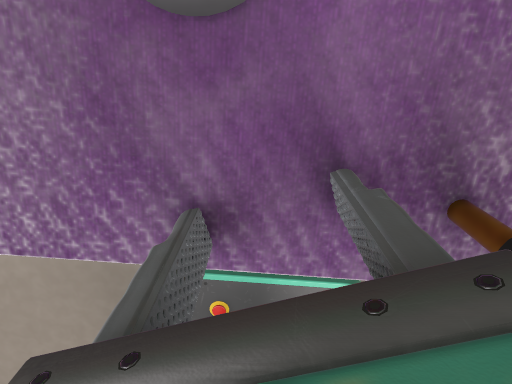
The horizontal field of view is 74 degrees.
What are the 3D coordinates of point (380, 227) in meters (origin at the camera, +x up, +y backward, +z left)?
(-0.012, -0.111, -0.041)

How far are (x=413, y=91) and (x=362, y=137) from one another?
1.27 inches

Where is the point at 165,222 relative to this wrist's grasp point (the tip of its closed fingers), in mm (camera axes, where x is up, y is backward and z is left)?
(-8, -11, 59)

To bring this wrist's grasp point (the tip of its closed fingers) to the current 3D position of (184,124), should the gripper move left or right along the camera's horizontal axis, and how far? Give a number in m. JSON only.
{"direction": "left", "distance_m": 0.044}

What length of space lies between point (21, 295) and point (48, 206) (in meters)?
1.20

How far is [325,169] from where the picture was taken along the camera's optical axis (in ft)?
0.60

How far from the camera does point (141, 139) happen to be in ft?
0.59

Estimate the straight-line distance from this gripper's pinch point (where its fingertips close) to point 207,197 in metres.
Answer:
0.04

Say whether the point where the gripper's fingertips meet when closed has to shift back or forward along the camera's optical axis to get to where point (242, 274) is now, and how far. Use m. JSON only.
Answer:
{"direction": "forward", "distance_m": 0.621}

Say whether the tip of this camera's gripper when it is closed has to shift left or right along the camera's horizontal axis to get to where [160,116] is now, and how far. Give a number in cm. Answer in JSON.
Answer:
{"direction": "left", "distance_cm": 5.6}

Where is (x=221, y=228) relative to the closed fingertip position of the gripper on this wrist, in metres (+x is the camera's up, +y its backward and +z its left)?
(-0.011, -0.011, 0.027)

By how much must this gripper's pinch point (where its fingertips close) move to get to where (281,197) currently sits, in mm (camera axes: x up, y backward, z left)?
(7, -4, -7)

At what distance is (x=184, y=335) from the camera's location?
0.238 feet

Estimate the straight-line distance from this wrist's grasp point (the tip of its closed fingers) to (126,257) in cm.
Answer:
9.1

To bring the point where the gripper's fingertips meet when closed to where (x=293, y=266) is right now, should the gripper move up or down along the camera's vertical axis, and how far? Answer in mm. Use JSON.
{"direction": "down", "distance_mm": 35}

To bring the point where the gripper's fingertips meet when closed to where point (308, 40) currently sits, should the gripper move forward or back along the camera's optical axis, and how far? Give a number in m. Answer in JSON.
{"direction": "back", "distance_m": 0.023}

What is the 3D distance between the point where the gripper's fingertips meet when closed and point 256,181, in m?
0.02

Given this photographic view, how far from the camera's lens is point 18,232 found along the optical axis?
0.20 meters

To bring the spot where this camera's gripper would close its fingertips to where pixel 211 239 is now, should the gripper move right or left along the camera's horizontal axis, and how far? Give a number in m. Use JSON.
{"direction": "left", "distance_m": 0.032}

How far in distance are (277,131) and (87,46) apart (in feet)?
0.33
